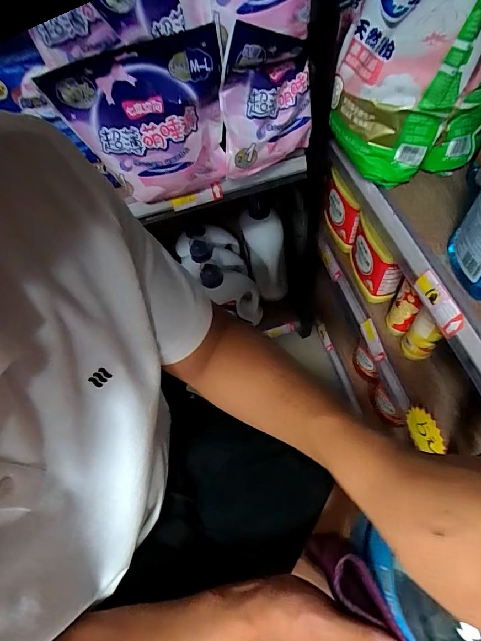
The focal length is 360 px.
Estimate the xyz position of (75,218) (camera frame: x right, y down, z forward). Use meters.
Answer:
(-0.106, -0.065, 0.228)

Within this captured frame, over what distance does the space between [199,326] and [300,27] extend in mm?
482

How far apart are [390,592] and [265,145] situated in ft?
1.874

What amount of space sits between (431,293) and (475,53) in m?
0.292

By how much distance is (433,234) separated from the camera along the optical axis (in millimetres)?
568

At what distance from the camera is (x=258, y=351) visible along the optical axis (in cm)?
33.1

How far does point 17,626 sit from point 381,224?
2.233 ft

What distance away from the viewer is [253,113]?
0.542 metres

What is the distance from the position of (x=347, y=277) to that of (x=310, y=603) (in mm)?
657

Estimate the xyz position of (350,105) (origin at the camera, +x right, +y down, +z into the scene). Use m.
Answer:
(0.165, -0.323, 0.535)

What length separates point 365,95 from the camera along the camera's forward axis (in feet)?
1.681

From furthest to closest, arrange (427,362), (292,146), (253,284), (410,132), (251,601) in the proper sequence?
(253,284)
(427,362)
(292,146)
(410,132)
(251,601)

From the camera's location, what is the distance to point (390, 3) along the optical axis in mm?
471

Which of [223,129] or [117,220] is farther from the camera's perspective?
[223,129]

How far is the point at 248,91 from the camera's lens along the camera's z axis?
1.651 feet

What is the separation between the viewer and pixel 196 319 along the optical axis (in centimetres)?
32.6

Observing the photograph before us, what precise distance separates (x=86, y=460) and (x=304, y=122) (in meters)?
0.584

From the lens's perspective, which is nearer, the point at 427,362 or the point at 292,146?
the point at 292,146

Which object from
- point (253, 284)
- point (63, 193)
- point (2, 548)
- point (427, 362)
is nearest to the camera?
point (63, 193)

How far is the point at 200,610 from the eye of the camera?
32.1 cm

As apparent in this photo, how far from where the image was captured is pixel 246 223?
1051mm

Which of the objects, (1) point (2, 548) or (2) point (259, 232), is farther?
(2) point (259, 232)

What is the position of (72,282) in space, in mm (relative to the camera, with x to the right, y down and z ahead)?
(-112, -26, 238)
